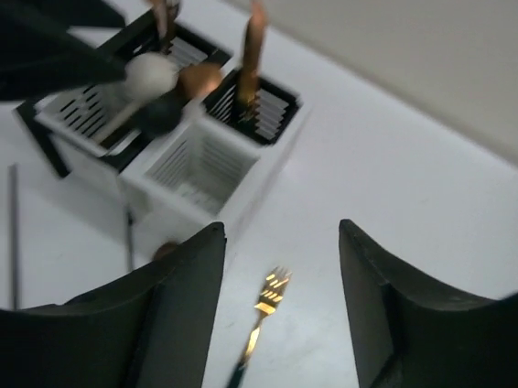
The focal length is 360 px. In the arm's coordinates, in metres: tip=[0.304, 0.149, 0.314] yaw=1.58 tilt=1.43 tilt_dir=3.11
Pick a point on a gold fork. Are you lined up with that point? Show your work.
Gold fork: at (277, 280)
Where the gripper would land, going straight down: (215, 336)
Offset right in the image ≈ 0.068 m
Offset up in the image ≈ 0.064 m
Image right, in the arm's axes = (cos(yaw), sin(yaw)) = (cos(1.58), sin(1.58)) = (-0.009, 1.000)
Image up, in the arm's axes = (-sin(yaw), cos(yaw)) = (-1.000, -0.009)
Move = offset right * image right + offset up * image up = 0.068 * (-0.009, 1.000) + 0.064 * (-1.000, -0.009) = (-0.065, 0.067) m
New position = tip + move = (0.304, 0.149) + (-0.065, 0.067) = (0.239, 0.216) m
Distance to move = sqrt((-0.065)^2 + 0.067^2) = 0.093 m
Lined up (within 0.02 m)? 0.093 >= 0.02, so no
